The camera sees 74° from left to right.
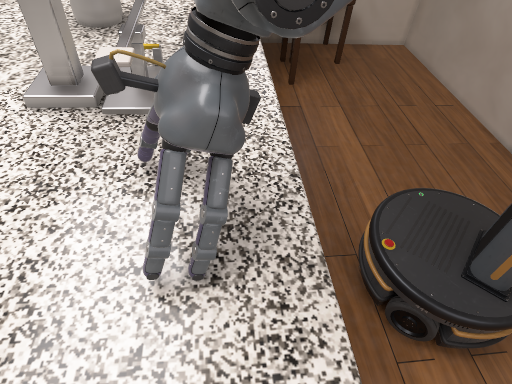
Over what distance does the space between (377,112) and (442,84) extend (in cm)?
78.4

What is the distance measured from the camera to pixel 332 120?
2.218m

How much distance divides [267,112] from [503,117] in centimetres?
219.3

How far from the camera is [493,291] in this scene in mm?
1090

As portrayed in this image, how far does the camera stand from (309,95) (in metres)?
2.426

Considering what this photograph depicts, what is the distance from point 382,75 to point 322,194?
151.7 centimetres

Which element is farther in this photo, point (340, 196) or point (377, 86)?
point (377, 86)

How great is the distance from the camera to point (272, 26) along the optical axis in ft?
0.645

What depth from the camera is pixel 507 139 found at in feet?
6.910

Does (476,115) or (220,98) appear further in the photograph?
(476,115)

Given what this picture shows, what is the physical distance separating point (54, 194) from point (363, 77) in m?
2.658

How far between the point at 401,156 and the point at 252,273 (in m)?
1.865

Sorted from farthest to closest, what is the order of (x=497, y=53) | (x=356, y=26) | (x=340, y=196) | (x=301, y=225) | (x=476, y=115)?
(x=356, y=26)
(x=476, y=115)
(x=497, y=53)
(x=340, y=196)
(x=301, y=225)

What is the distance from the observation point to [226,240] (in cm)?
39.0

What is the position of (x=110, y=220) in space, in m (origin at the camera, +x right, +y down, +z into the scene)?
(-0.170, 0.033, 0.400)

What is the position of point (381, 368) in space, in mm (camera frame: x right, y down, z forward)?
(426, 599, 1160)

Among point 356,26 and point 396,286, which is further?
point 356,26

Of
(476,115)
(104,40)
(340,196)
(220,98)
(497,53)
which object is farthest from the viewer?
(476,115)

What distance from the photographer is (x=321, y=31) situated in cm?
301.9

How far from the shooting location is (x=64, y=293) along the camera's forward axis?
0.333 m

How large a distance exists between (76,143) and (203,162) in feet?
0.616

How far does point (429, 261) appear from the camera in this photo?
1.165 metres

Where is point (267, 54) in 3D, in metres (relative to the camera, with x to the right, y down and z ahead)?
(0.096, -1.151, 2.864)
